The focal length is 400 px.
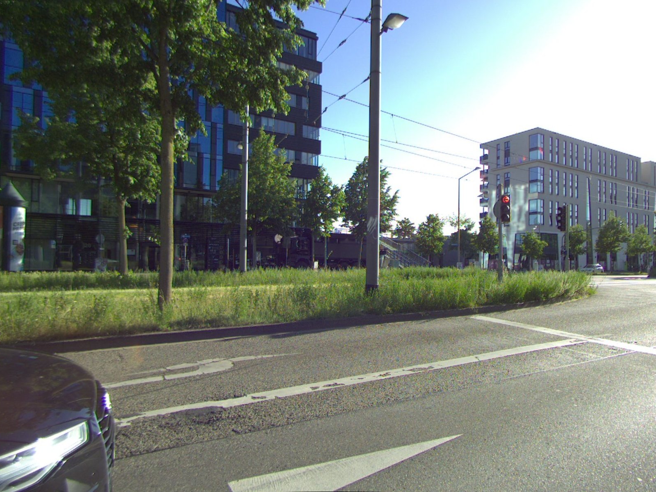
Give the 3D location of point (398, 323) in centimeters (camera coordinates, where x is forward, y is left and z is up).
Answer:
(840, -148, -155)

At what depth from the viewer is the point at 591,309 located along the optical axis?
10.8 meters

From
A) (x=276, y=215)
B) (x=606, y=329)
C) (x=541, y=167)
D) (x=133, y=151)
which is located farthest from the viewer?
(x=541, y=167)

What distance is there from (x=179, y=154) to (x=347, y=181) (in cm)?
2900

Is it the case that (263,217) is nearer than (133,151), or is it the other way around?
(133,151)

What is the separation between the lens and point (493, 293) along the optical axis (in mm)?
11163

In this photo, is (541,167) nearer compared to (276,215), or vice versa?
(276,215)

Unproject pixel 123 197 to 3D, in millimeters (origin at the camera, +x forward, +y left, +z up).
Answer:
(17575, 8779, 2003)

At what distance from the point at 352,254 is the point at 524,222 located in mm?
49182

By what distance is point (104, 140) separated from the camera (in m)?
16.0

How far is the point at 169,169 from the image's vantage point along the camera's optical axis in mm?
7749

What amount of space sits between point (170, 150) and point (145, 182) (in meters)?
9.47

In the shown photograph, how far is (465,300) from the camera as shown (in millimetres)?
10306

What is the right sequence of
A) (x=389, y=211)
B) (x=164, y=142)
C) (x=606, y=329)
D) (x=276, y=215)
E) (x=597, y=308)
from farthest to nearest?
(x=389, y=211) → (x=276, y=215) → (x=597, y=308) → (x=606, y=329) → (x=164, y=142)

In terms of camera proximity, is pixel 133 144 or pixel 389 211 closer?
pixel 133 144

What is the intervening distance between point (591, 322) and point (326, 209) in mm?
13583

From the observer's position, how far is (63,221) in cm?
4185

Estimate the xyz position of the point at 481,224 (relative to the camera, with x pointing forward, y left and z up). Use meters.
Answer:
(45.72, -17.58, 2.39)

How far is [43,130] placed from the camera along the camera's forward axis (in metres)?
15.2

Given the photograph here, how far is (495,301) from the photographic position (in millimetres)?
10952

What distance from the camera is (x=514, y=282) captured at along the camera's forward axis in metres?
11.4

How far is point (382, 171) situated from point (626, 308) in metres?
27.6

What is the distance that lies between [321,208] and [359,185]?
16430 mm
